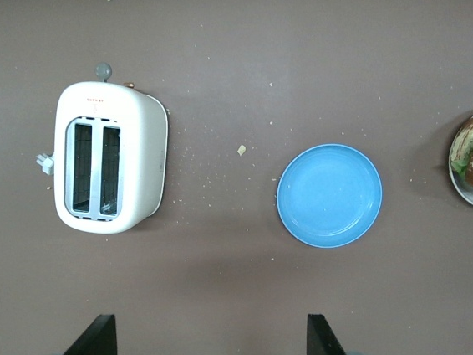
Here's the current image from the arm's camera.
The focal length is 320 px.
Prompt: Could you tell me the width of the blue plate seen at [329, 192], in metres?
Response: about 0.193 metres

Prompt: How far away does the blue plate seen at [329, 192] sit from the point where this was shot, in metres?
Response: about 0.623 metres

